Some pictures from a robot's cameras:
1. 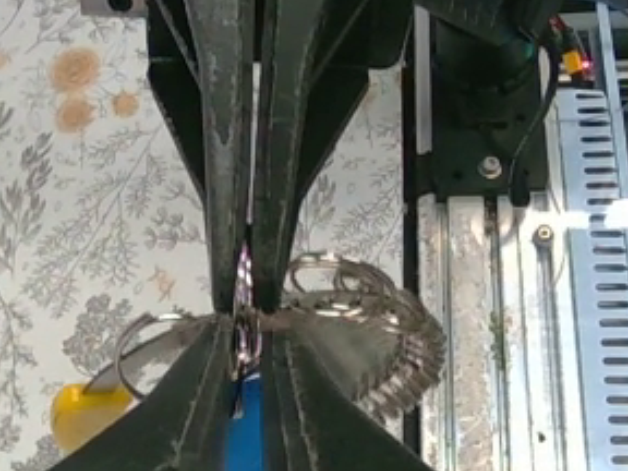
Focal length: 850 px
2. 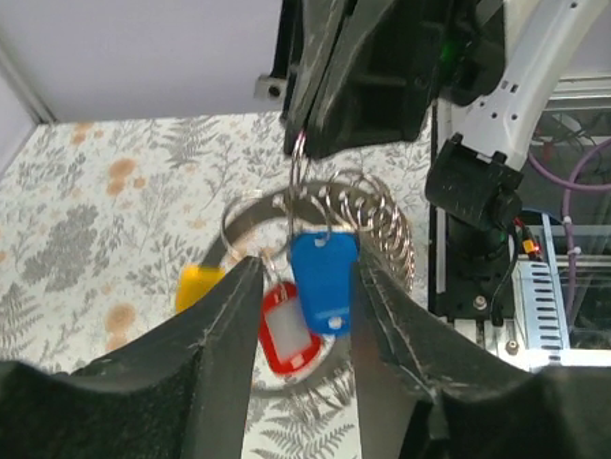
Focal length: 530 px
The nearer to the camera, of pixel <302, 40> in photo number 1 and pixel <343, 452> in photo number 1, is pixel <343, 452> in photo number 1.
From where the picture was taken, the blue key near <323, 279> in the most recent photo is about 0.173 m away.
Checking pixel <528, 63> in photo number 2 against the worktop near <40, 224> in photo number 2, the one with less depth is pixel <528, 63> in photo number 2.
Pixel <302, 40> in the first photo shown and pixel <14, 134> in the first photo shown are 0.514 m apart.
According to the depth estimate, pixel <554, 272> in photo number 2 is 0.574 m from the camera.
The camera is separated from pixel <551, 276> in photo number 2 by 0.572 m.
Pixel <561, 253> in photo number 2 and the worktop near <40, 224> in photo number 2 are 0.715 m apart.
